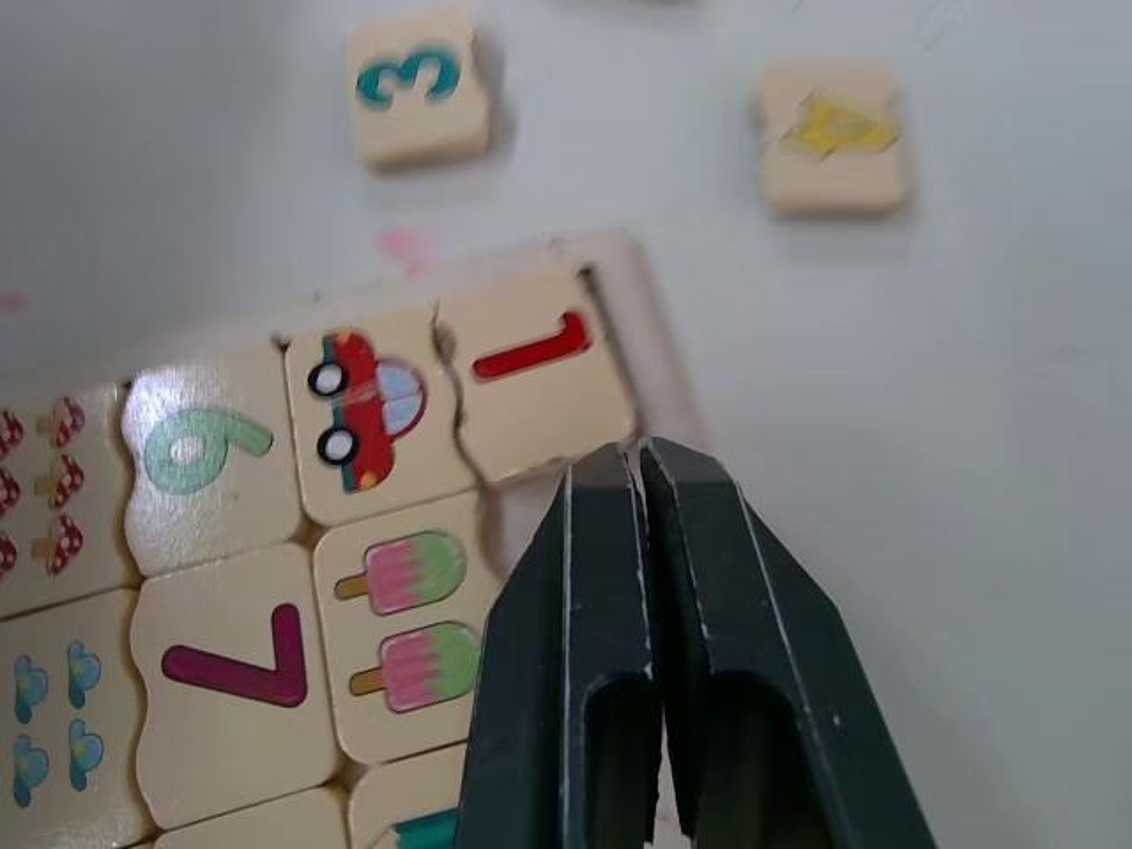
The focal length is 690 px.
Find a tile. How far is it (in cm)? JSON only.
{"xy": [237, 734], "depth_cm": 9.9}
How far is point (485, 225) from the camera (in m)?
0.130
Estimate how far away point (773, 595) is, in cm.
6.7
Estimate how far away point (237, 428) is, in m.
0.116
